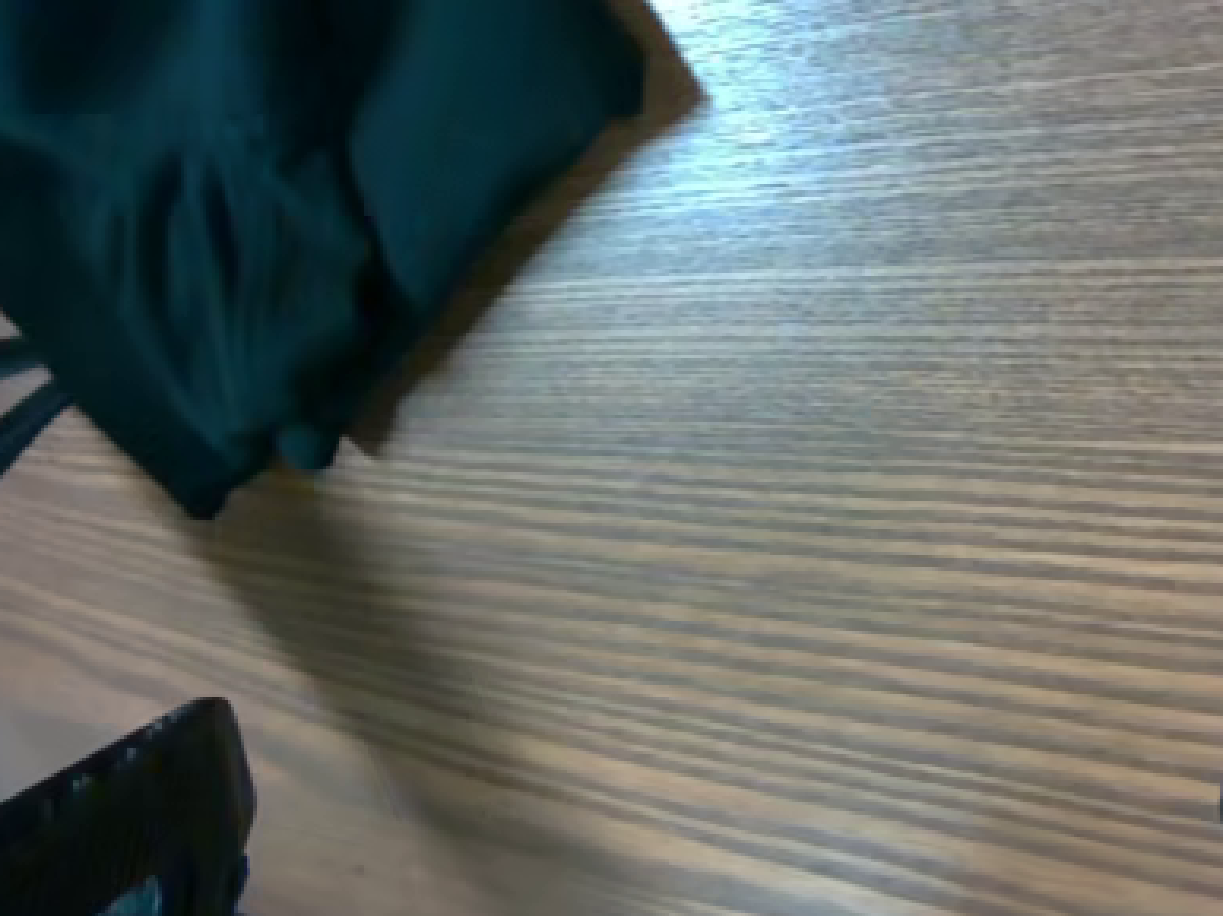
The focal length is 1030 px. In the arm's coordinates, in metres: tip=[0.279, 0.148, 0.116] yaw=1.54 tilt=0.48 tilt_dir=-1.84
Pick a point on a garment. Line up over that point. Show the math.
Garment: pixel (258, 58)
Going straight down, the gripper lands at: (1056, 372)
Gap right in the image ≈ -0.201 m
Gap up in the image ≈ 0.057 m
Image right, in the arm's axes = (cos(yaw), sin(yaw)) = (cos(1.54), sin(1.54)) = (0.031, 1.000)
Image up, in the arm's axes = (-sin(yaw), cos(yaw)) = (-1.000, 0.031)
Move = gap right × image right + gap up × image up = -0.201 × (0.031, 1.000) + 0.057 × (-1.000, 0.031) = (-0.063, -0.199) m
New position = tip + move = (0.279, 0.148) + (-0.063, -0.199) = (0.216, -0.051) m
Length of the move = √((-0.063)² + (-0.199)²) = 0.209 m
Lined up before moving (within 0.02 m)? 0.209 ≥ 0.02, so no
